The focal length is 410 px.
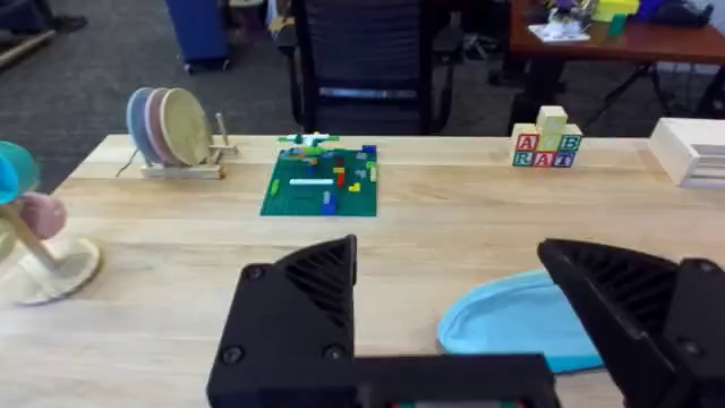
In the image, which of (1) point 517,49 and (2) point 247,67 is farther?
(2) point 247,67

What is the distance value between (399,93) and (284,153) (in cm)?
95.2

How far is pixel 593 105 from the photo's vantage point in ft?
8.297

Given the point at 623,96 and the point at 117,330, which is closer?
the point at 117,330

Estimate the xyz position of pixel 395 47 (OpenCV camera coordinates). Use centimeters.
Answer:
(12.0, -52.4, 134.6)

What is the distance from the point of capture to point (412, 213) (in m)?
0.565

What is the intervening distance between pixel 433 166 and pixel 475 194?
8.7cm

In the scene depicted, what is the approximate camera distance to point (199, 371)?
1.314 ft

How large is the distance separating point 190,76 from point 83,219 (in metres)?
2.881

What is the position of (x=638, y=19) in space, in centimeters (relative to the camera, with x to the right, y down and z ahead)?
(100.2, -67.4, 147.9)

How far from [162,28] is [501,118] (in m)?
3.376

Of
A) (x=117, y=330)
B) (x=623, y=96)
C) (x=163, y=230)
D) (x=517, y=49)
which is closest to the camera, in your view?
(x=117, y=330)

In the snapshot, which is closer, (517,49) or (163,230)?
(163,230)

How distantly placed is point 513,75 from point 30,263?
287.2cm

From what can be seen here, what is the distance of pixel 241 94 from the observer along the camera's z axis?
2.861m

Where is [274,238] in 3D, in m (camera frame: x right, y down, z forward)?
(-0.109, 0.040, 0.534)

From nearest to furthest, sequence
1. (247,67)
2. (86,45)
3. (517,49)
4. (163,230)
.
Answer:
1. (163,230)
2. (517,49)
3. (247,67)
4. (86,45)

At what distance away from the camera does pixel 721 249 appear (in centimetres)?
50.3

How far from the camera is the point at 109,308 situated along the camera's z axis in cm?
45.7

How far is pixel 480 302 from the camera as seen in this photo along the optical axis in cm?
36.2

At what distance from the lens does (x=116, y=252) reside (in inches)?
20.48

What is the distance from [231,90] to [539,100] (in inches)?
84.92

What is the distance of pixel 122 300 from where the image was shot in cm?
46.4
